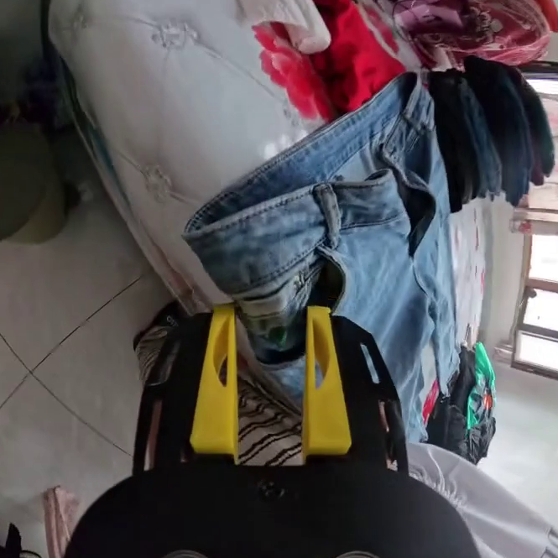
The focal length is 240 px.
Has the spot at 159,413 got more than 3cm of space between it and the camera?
yes
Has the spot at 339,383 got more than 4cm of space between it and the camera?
yes
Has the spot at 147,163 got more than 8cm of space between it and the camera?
yes
